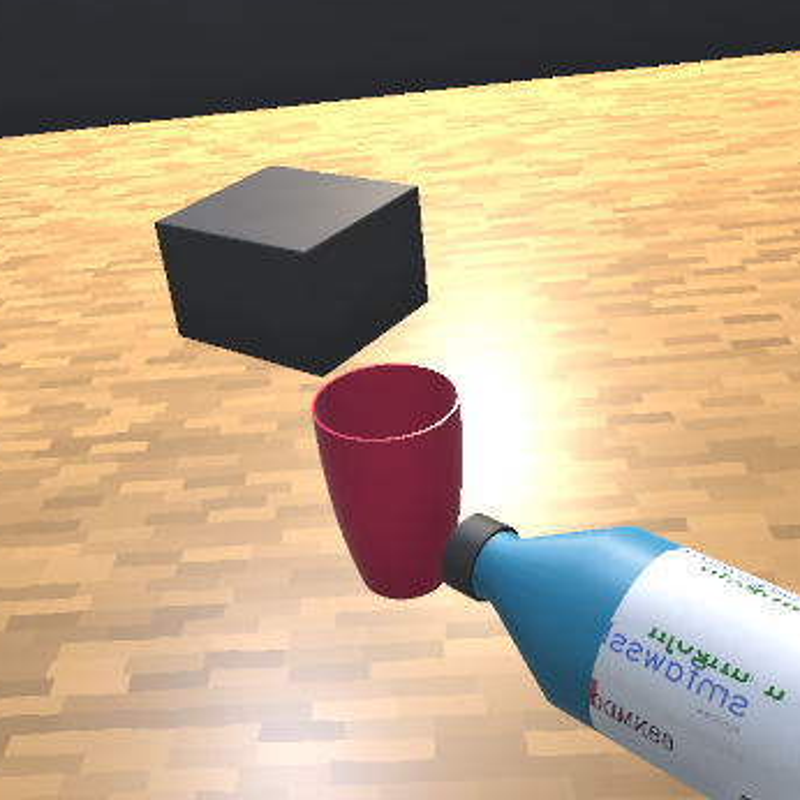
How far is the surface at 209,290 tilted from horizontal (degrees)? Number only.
90

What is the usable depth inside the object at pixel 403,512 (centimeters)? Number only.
8.0

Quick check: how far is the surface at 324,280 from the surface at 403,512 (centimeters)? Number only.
20.7

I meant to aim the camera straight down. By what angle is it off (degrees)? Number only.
59

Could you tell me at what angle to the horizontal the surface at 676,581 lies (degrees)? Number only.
4

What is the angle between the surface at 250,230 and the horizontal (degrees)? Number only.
2

